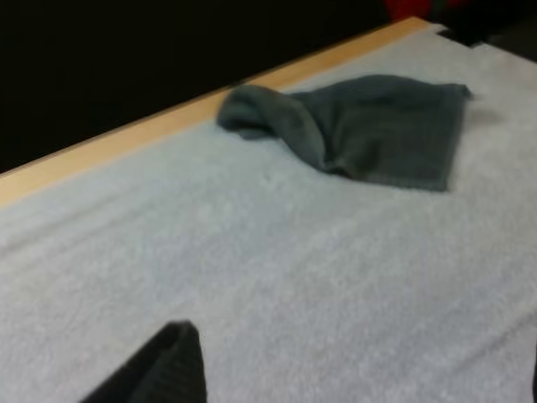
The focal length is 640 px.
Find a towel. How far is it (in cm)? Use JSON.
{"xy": [387, 130], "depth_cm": 70.3}
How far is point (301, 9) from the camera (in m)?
1.14
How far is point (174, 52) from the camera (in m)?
1.06
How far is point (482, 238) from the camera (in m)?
0.56
